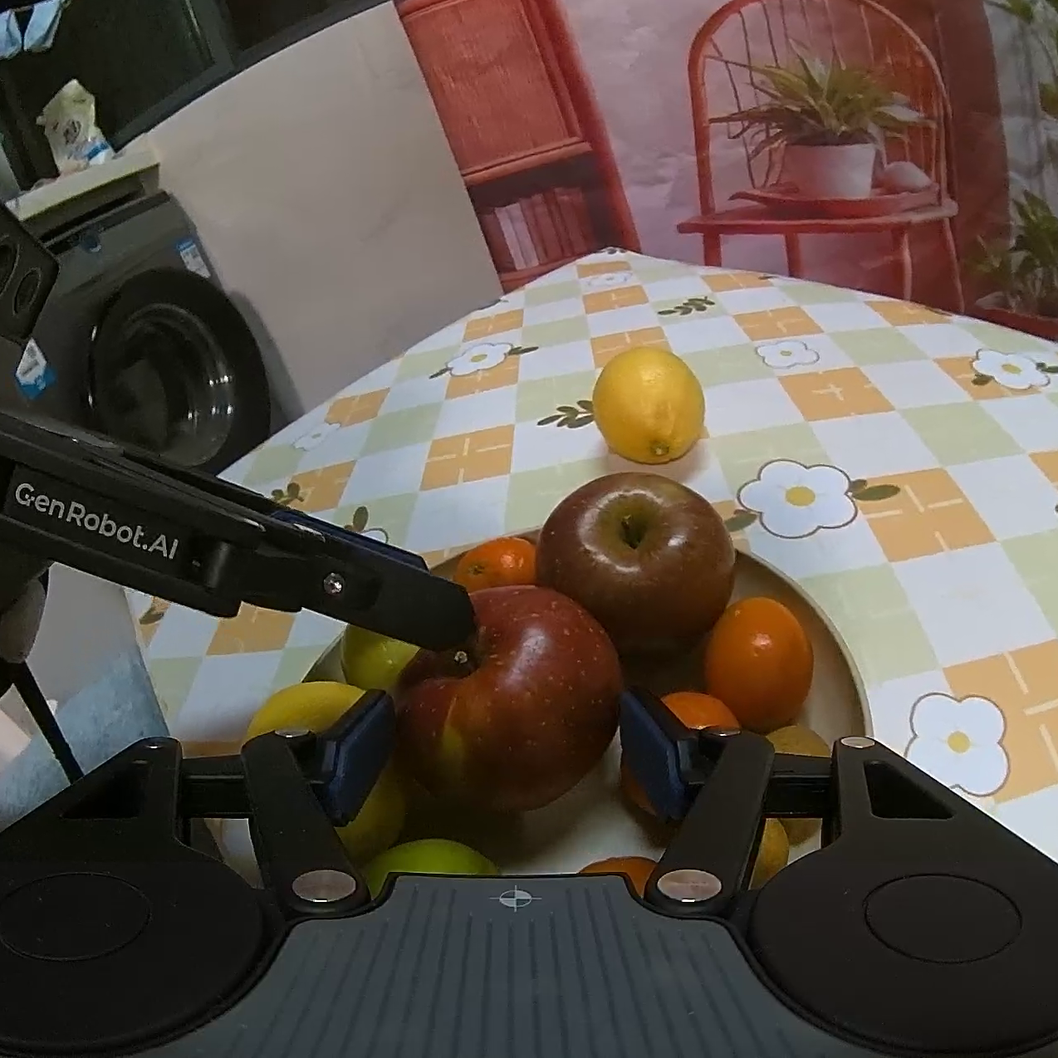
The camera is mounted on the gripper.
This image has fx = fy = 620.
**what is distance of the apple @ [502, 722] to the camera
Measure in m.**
Approx. 0.128 m.

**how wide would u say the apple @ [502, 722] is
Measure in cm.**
Approx. 5.6 cm.

